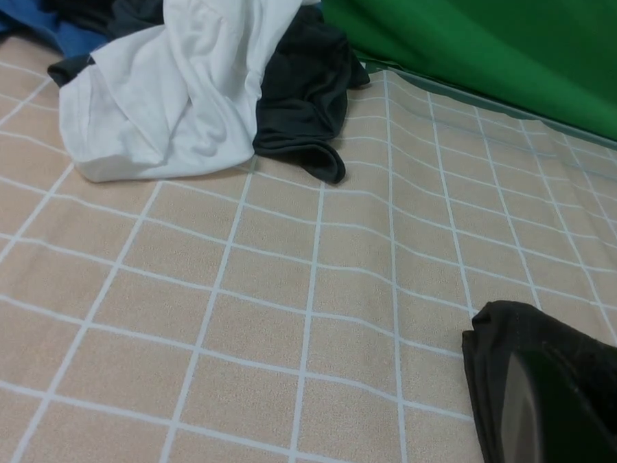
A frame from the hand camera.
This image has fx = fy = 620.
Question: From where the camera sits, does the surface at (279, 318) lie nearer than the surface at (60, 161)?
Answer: Yep.

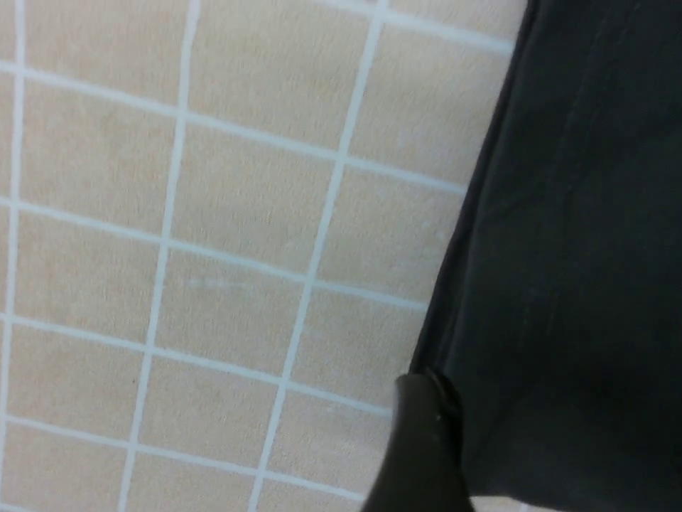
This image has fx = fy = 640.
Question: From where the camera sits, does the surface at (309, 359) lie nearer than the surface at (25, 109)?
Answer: Nope.

